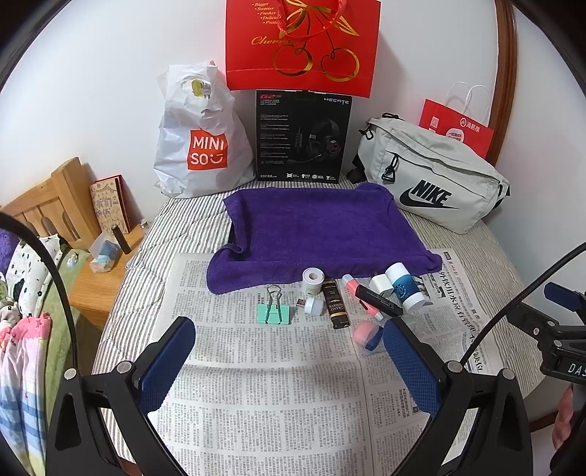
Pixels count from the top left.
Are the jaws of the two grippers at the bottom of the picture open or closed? Open
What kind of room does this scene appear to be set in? It looks like a bedroom, with part of a wooden-framed bed visible on the left.
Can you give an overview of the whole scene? A robot's two dark grippers reach toward a table covered with a striped cloth and a printed sheet, where a purple cloth and several small items are laid out. Shopping bags, a black box and a white Nike bag stand toward the back. Part of a bed with colourful bedding can be seen on the left.
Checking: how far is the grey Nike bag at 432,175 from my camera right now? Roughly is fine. around 40 centimeters
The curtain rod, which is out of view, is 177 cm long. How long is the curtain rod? The curtain rod is 177 cm long.
